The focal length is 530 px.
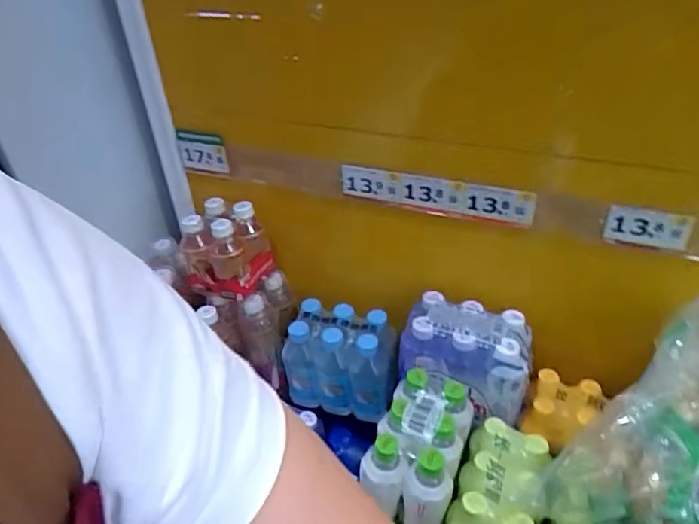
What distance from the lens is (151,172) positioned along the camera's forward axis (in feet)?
2.98

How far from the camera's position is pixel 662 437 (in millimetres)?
569

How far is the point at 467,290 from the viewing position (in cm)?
90.3

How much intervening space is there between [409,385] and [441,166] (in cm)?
31.1

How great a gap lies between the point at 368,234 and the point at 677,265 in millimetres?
441

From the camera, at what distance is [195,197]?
90.0cm

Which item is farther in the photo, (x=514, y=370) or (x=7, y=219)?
(x=514, y=370)

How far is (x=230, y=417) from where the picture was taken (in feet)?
0.63

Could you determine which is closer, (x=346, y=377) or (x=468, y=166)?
(x=468, y=166)

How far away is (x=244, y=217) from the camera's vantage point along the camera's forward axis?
2.734ft

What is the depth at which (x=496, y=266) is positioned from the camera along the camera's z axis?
84.1cm

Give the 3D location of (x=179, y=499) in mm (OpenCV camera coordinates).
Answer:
(-57, 80, 178)

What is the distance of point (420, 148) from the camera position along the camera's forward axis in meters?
0.72

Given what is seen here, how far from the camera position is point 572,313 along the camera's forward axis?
32.77 inches

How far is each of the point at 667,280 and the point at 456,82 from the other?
0.44 m

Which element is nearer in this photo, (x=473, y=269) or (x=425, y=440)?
(x=425, y=440)

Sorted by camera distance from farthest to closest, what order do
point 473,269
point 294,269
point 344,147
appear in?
point 294,269, point 473,269, point 344,147

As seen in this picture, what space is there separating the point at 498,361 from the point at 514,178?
274 mm

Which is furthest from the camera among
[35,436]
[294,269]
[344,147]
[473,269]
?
[294,269]

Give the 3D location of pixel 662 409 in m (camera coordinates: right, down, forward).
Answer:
(0.340, 0.161, 0.580)

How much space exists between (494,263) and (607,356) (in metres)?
0.23

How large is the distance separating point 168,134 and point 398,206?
38.7 cm

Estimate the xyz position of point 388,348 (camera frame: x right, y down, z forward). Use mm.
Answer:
(61, 135, 830)
